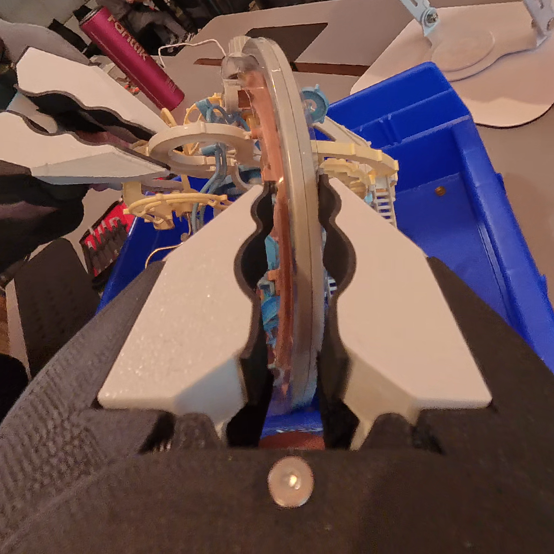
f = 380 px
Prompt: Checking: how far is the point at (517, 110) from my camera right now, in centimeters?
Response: 29.3 centimeters.

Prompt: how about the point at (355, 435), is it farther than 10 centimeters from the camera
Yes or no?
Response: Yes.

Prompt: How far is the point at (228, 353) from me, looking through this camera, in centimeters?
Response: 7.4 centimeters.

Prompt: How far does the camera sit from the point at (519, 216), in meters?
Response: 0.259 meters.

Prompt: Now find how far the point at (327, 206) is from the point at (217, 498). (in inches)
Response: 3.4 inches.

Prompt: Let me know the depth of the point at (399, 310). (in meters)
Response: 0.080 meters.

